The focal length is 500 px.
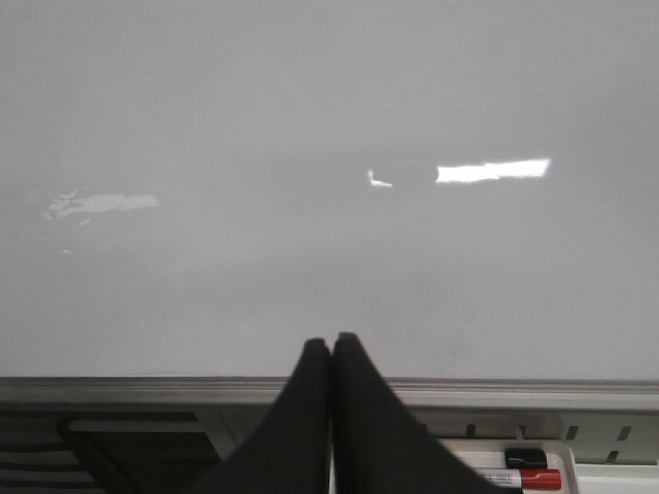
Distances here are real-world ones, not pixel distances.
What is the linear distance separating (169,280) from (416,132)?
185 millimetres

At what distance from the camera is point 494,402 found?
0.31m

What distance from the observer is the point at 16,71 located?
12.83 inches

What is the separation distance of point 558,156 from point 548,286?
0.247 ft

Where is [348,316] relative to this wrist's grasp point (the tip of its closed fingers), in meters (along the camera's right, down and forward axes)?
(0.009, 0.019, 0.202)

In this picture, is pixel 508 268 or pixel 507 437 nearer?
pixel 508 268

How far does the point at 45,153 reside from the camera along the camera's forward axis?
0.33 meters

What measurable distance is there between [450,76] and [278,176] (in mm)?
116

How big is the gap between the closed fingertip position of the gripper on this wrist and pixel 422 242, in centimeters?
19.7

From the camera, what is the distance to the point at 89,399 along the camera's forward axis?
1.158 feet

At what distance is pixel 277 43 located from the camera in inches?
11.69

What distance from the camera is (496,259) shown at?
300mm

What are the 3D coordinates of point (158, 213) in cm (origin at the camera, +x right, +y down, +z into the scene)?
(-11.4, -1.5, 32.8)

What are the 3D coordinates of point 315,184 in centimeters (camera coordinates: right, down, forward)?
(-1.1, -3.2, 30.9)

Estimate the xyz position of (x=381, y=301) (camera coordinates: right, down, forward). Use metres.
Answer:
(0.030, 0.041, 0.315)

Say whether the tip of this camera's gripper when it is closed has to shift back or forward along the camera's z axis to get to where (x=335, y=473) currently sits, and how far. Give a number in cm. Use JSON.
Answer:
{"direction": "back", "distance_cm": 2.0}

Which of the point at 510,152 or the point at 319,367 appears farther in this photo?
the point at 510,152

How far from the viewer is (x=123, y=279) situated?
34.0cm

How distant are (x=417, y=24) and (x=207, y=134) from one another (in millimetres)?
140

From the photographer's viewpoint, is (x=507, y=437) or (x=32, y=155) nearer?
(x=32, y=155)

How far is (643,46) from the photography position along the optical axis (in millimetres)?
268

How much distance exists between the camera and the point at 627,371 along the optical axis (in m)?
0.30

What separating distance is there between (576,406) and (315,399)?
27.4 centimetres

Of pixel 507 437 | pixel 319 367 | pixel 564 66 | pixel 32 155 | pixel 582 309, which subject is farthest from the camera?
pixel 507 437

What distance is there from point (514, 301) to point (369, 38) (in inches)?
6.91

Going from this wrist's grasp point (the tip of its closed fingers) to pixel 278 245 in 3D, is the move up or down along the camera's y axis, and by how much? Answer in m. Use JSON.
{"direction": "up", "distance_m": 0.026}

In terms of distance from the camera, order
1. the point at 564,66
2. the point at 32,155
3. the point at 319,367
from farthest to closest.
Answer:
the point at 32,155 > the point at 564,66 > the point at 319,367
